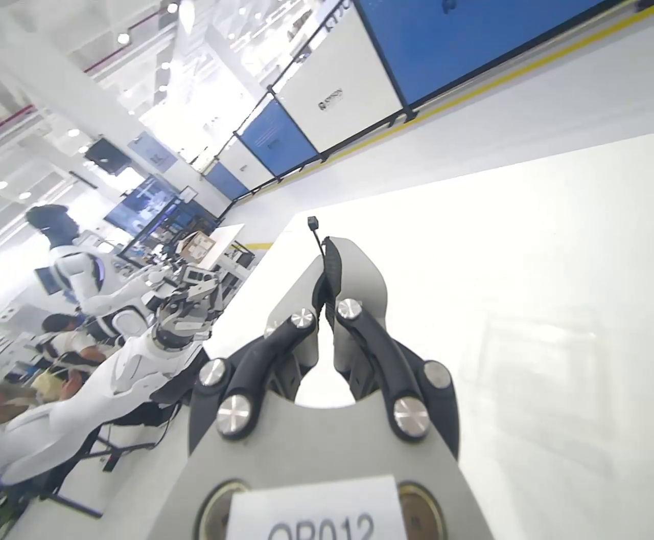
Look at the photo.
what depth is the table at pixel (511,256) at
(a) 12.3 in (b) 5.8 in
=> a
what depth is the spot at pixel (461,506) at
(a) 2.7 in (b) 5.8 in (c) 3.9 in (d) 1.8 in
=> d
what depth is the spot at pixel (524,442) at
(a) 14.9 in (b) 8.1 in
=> b
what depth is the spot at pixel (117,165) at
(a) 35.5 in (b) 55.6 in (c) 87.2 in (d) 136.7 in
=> d
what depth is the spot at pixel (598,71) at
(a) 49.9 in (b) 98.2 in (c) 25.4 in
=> a
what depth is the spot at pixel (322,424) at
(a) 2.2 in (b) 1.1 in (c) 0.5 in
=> a
